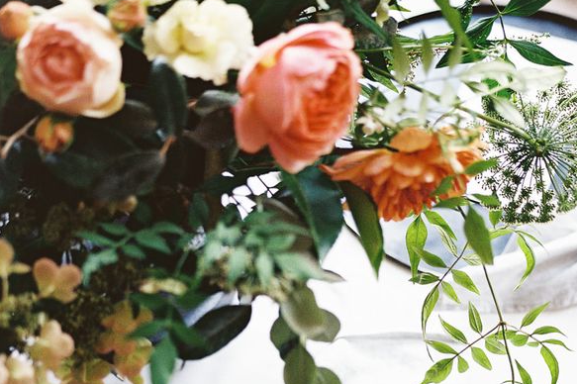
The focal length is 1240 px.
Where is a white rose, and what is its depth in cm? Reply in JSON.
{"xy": [202, 39], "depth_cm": 62.2}
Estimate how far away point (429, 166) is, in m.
0.673
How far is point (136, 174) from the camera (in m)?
0.628
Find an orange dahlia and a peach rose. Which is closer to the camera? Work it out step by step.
Orange dahlia: at (412, 168), depth ≈ 66.7 cm
Peach rose: at (299, 93), depth ≈ 59.2 cm
Depths: 59.2 < 66.7
Closer: peach rose
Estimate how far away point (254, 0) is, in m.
0.710
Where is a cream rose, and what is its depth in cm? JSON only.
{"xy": [72, 61], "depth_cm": 59.4}
